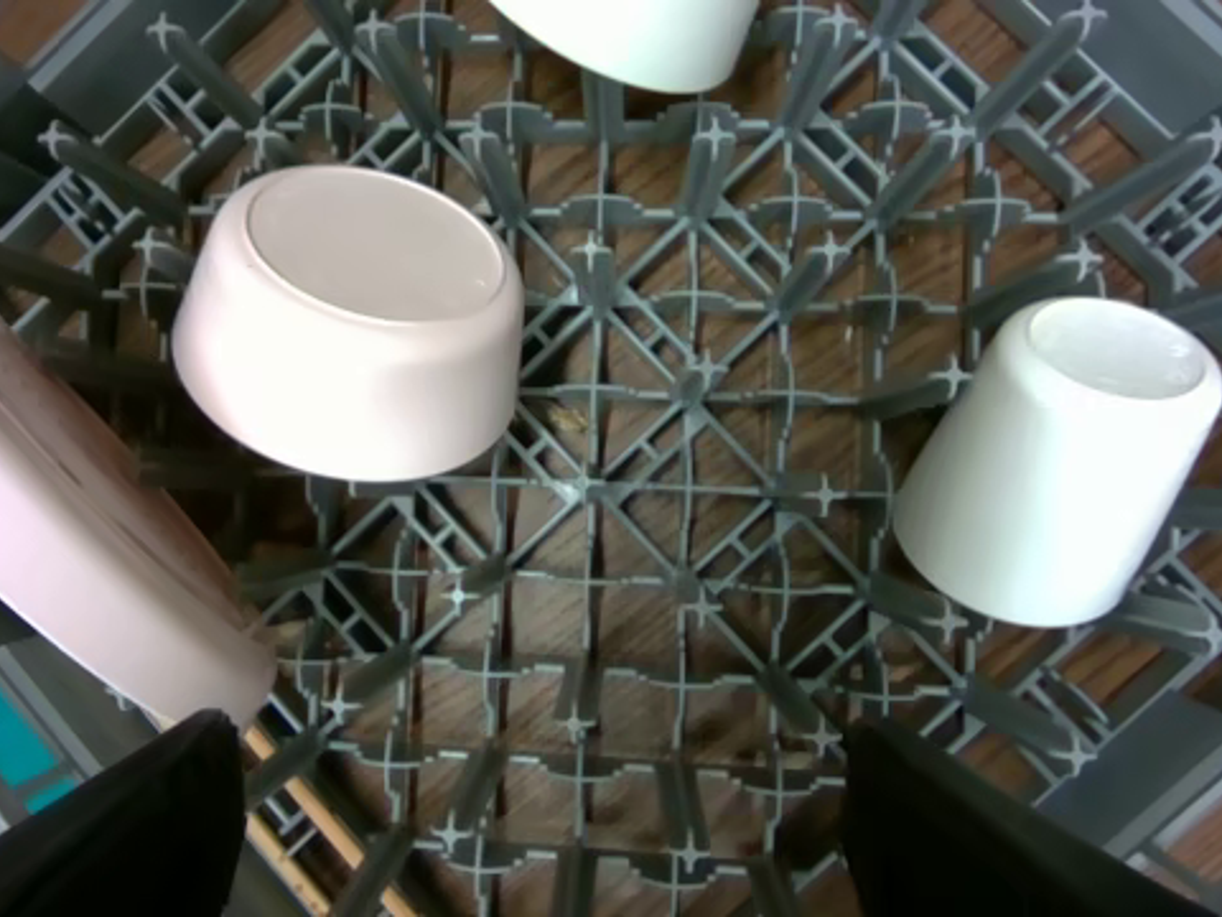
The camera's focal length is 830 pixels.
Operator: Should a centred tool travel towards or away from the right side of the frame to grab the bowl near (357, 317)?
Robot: away from
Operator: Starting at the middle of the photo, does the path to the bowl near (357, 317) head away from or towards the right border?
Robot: away from
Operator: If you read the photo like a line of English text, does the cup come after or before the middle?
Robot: after
